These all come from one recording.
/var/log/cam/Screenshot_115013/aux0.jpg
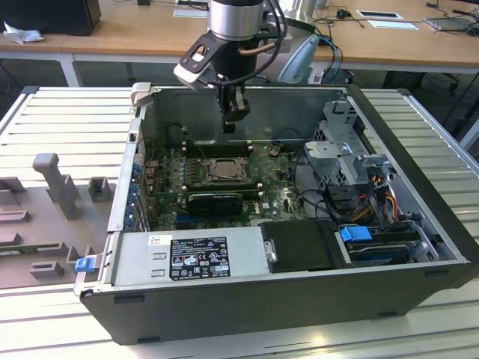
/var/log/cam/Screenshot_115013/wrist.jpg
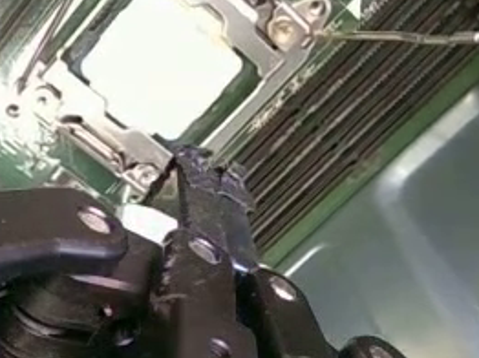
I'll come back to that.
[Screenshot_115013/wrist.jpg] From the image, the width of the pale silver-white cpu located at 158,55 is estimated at 5cm.
